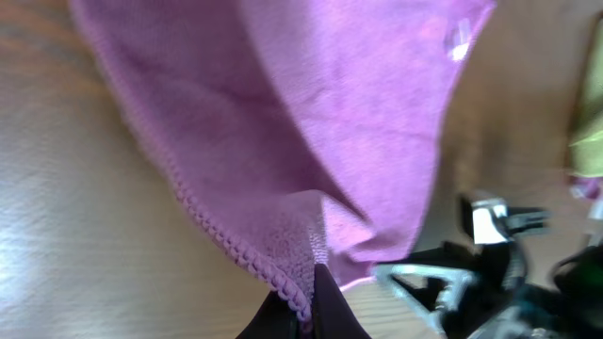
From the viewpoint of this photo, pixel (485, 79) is 342 mm away.
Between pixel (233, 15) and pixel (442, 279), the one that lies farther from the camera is pixel (442, 279).
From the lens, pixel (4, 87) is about 128 mm away.
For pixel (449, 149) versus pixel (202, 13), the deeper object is pixel (449, 149).
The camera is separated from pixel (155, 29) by 153 mm.
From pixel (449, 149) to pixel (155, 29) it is 298 mm.
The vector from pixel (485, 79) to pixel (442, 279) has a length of 227 mm.
